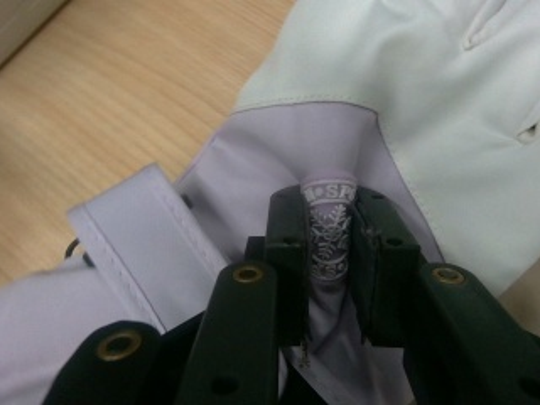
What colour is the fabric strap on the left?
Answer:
Pale lilac
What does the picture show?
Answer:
A black two-fingered gripper pinches a printed or woven patch on a pale lilac and off-white garment lying on a wood-grain surface.
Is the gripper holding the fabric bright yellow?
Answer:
No, the gripper's fingers are black.
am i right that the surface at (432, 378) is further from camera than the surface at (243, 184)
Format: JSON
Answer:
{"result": false}
